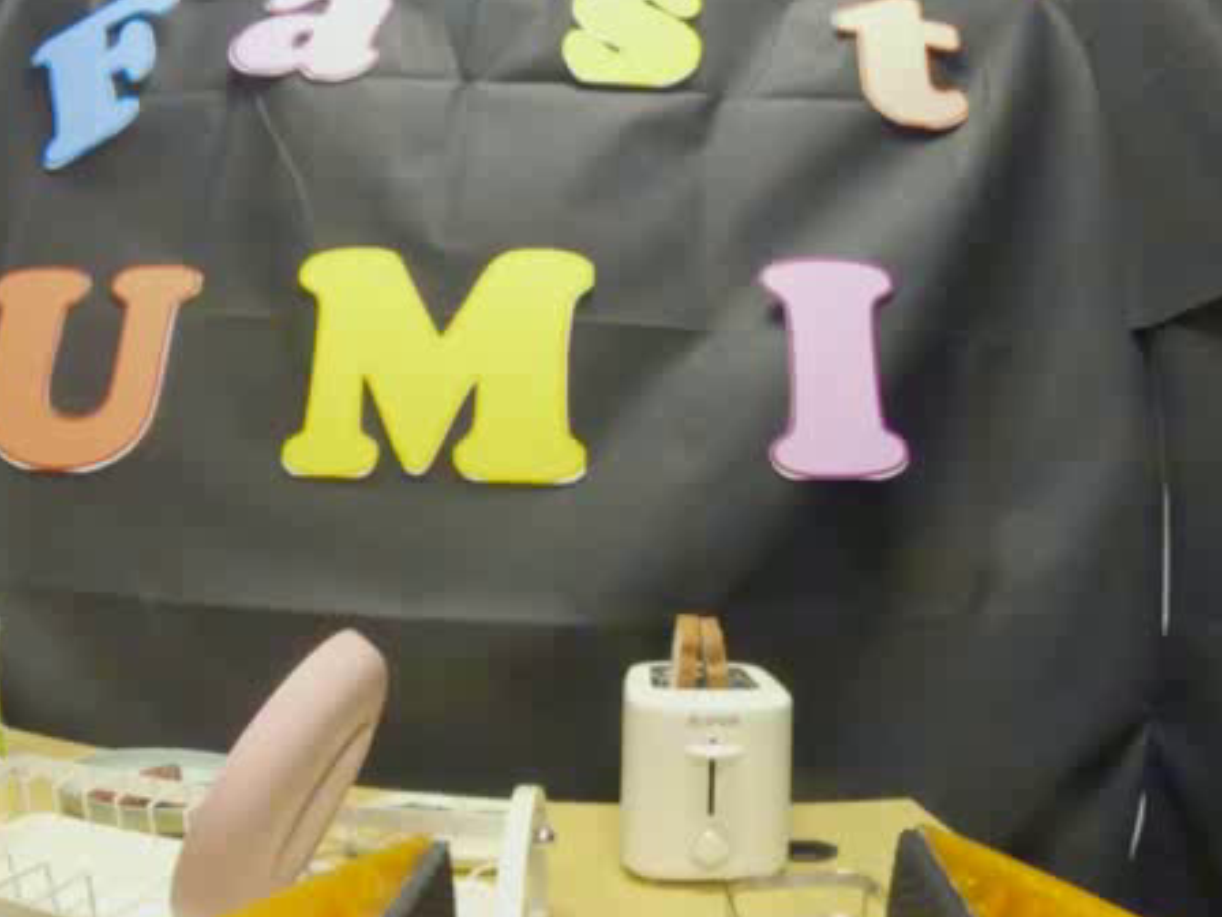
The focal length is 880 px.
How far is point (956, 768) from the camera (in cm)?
96.4
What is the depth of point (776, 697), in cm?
62.8
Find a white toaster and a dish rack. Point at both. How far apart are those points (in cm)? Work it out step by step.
White toaster: pixel (705, 814), depth ~ 59.4 cm
Dish rack: pixel (15, 855), depth ~ 42.4 cm
Difference in the image plane ~ 48.2 cm
Depth difference = 59.4 - 42.4 = 17.0 cm
Distance = sqrt(difference in the image plane**2 + depth difference**2) = sqrt(48.2**2 + 17.0**2) = 51.1 cm
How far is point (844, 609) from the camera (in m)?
0.973
